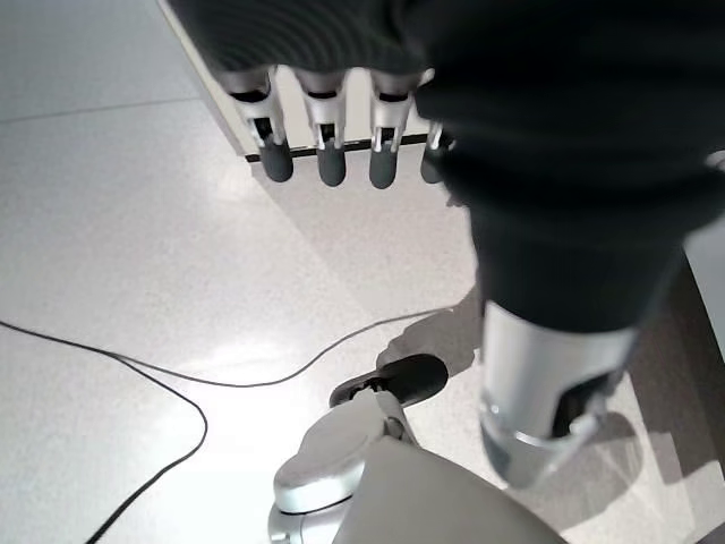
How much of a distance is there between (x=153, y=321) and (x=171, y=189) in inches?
9.76

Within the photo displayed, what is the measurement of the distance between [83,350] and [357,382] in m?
0.444

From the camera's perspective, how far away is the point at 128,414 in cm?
54.6

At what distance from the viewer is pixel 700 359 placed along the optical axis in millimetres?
559

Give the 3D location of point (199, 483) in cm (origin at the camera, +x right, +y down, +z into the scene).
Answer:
(-23.2, 26.9, 51.9)

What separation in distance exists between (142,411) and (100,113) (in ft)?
1.938

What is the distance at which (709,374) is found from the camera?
55.2 cm

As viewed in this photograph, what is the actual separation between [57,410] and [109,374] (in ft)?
0.297

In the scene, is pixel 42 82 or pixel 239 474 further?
pixel 42 82

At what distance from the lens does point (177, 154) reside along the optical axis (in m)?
0.672

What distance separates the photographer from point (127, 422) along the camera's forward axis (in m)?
0.543

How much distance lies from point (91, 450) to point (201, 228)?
38.7 centimetres

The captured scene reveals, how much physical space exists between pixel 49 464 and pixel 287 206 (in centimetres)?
54.6

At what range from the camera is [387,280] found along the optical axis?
60.5 cm

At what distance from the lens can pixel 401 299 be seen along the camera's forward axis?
23.44 inches

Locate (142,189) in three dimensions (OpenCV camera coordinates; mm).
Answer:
(-396, -203, 650)

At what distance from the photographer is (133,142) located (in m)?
0.680

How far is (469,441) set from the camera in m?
0.531

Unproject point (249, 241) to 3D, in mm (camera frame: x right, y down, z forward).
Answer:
(-192, -104, 622)
